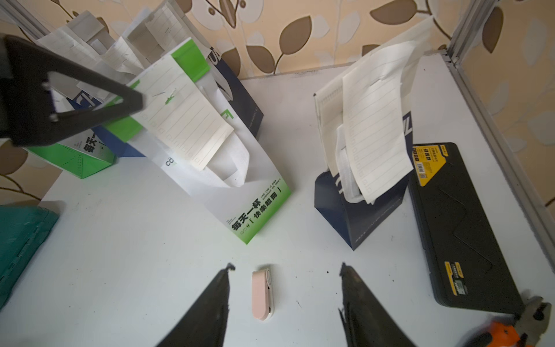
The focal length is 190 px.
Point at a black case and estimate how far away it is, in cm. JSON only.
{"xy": [457, 236], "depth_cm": 28.8}
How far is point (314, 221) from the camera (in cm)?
37.0
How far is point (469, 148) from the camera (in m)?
0.376
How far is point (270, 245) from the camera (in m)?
0.365
